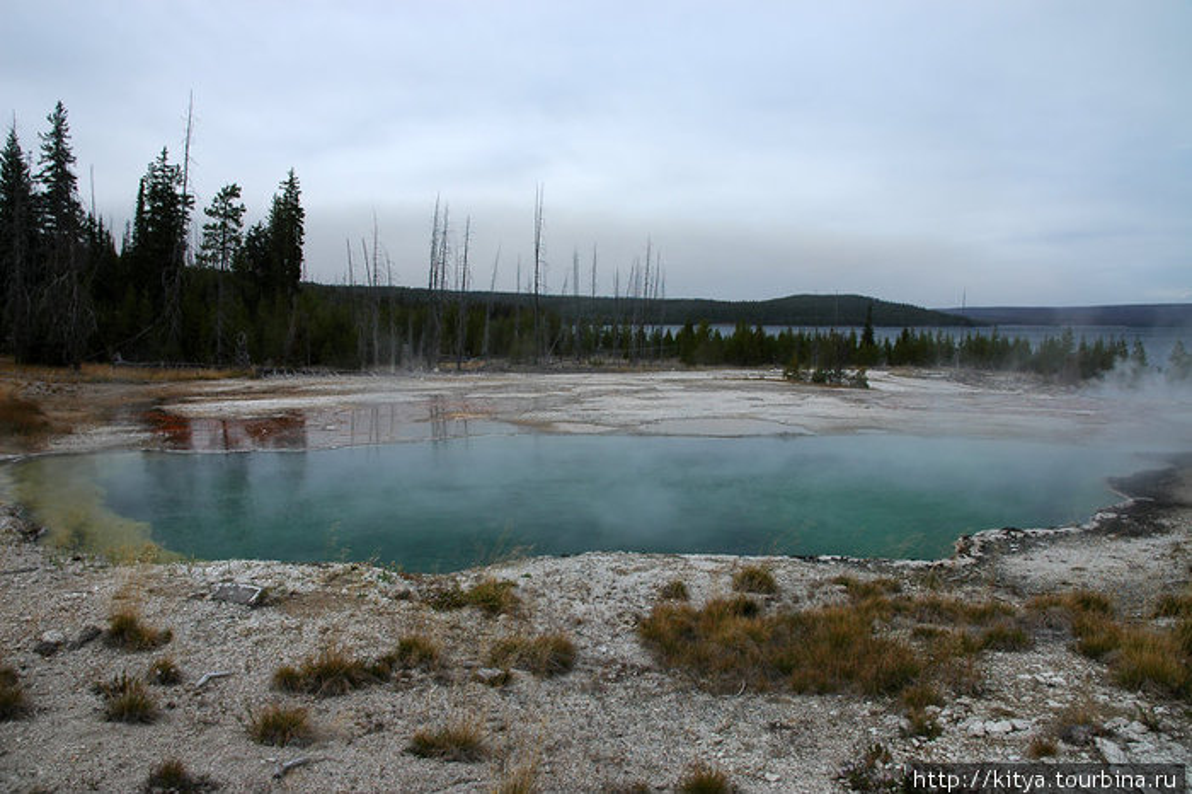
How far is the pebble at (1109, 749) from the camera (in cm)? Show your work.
Edges: (1096, 737), (1123, 763)
Physical span ≈ 21.8 cm
Span in the image = √((1123 - 1096)² + (763 - 737)²) = 37 px
Focal length ≈ 700 px
Distance from the camera = focal length × physical span / span in the image = 700 × 21.8 / 37 = 412.4 cm
